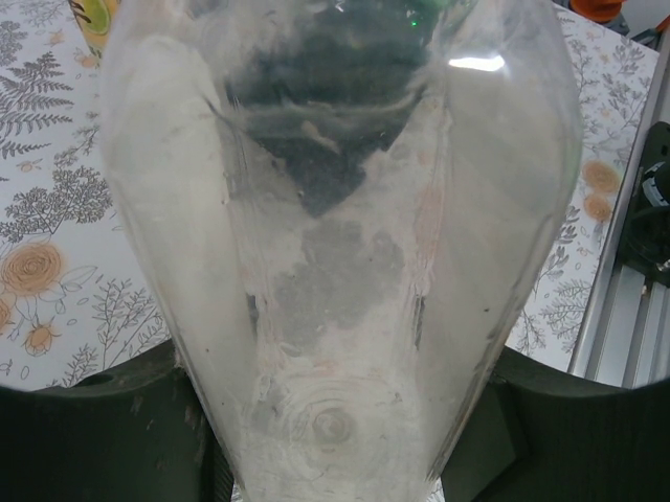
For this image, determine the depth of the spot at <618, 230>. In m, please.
0.383 metres.

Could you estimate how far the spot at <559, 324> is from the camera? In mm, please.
332 millimetres.

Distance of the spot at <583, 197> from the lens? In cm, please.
39.5 centimetres.

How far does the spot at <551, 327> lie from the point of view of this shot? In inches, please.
13.0 inches.

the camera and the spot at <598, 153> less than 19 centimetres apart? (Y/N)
N.

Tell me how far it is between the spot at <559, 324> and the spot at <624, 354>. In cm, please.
5.7 centimetres.

